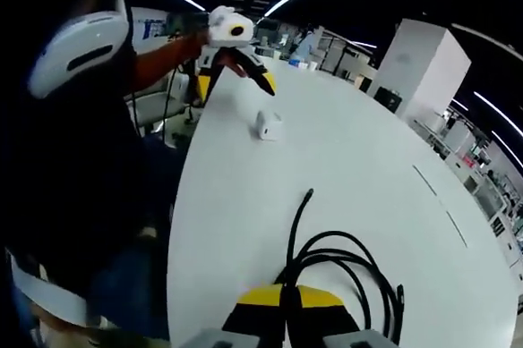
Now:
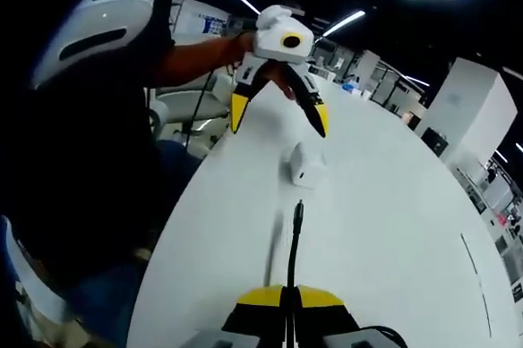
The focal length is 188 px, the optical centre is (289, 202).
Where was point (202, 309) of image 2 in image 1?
[221, 218]
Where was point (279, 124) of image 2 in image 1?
[241, 103]
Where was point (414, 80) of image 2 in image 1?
[361, 44]
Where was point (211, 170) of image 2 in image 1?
[201, 140]
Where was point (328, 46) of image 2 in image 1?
[270, 25]
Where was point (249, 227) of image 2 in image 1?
[238, 168]
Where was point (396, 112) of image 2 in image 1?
[347, 77]
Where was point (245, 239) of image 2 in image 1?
[238, 174]
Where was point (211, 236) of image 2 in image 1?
[215, 177]
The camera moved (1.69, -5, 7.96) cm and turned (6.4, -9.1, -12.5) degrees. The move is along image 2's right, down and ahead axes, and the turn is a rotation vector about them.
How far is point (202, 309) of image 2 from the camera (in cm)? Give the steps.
Match in image 1: (221, 218)
Lens distortion: too large to triangulate
Depth ≈ 10.6 cm
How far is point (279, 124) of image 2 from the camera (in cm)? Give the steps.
Match in image 1: (241, 103)
Lens distortion: too large to triangulate
Depth ≈ 34.0 cm
